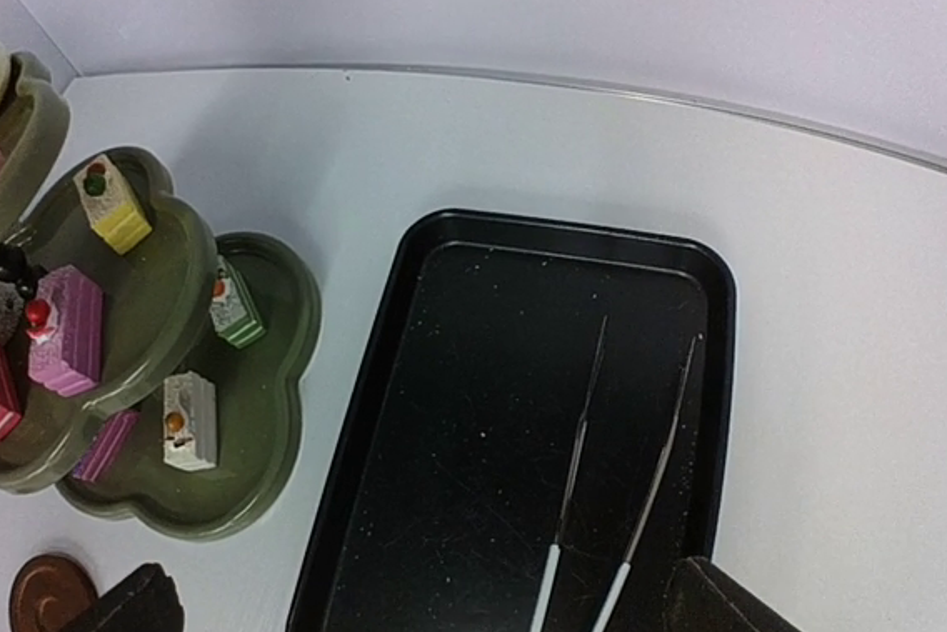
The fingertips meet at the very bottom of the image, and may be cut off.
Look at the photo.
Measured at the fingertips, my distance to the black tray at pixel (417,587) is 26.9 cm.
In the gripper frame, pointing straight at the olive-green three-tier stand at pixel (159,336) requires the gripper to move down.
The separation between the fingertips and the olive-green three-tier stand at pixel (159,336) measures 22.6 cm.
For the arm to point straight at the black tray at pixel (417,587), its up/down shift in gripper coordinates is 21.5 cm down.
